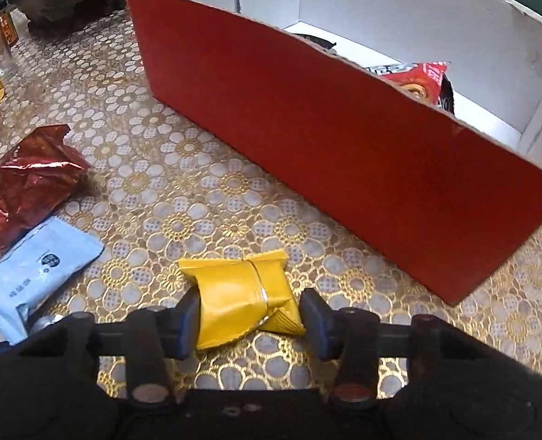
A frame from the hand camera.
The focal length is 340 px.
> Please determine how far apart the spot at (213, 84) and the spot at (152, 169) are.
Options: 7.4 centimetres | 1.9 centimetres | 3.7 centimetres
7.4 centimetres
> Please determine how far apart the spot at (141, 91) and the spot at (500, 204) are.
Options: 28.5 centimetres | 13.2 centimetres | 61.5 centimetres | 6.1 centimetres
28.5 centimetres
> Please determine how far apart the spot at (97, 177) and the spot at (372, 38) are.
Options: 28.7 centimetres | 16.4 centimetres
28.7 centimetres
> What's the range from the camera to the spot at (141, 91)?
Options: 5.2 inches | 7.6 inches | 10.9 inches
10.9 inches
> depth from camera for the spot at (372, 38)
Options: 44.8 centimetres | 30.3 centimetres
30.3 centimetres
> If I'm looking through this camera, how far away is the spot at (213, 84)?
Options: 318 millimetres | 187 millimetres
187 millimetres
